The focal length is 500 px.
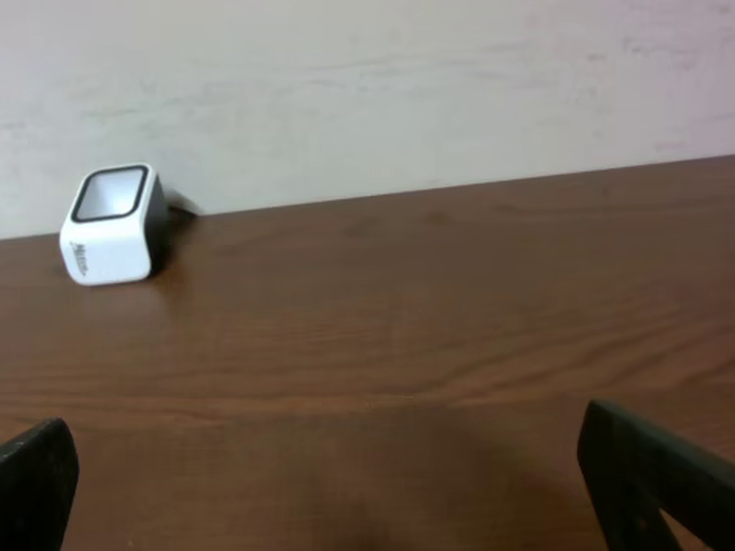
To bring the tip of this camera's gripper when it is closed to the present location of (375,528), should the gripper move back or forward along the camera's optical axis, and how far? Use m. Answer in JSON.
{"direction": "forward", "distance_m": 0.162}

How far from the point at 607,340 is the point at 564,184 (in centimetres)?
29.0

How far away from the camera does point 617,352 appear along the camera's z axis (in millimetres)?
360

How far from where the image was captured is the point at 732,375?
0.34 m

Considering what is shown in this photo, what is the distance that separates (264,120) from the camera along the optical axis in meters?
0.56

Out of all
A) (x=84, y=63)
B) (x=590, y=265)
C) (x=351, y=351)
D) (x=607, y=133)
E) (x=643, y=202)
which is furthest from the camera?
(x=607, y=133)

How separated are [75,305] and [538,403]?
0.42m

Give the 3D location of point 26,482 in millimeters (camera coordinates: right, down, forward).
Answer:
(-53, 32, 72)

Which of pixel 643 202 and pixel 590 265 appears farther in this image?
pixel 643 202

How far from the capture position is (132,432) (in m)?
0.32

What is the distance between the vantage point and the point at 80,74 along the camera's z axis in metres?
0.51

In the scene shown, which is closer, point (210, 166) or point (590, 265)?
point (590, 265)

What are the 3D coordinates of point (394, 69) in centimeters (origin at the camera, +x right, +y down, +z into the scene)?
(2.8, -22.6, 54.8)

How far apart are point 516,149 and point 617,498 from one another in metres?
0.57

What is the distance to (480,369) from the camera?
1.156 feet

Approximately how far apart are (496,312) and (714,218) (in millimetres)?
270

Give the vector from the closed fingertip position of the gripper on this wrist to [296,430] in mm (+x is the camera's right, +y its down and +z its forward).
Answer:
(-36, 65, 220)

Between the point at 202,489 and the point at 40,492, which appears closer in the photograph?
the point at 40,492

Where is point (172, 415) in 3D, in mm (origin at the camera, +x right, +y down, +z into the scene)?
(-134, 96, 329)

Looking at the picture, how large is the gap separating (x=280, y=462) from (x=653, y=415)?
0.732ft

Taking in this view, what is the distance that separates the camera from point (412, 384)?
0.34 m

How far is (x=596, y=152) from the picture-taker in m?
0.62

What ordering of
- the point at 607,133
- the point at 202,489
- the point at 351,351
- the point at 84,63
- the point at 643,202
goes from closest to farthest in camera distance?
the point at 202,489 → the point at 351,351 → the point at 84,63 → the point at 643,202 → the point at 607,133

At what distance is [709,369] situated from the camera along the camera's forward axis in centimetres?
34.1

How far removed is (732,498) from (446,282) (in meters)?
0.39

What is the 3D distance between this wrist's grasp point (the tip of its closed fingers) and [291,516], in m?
0.20

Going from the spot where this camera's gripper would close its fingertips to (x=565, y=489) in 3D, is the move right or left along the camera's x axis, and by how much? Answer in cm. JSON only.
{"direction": "right", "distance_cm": 11.3}
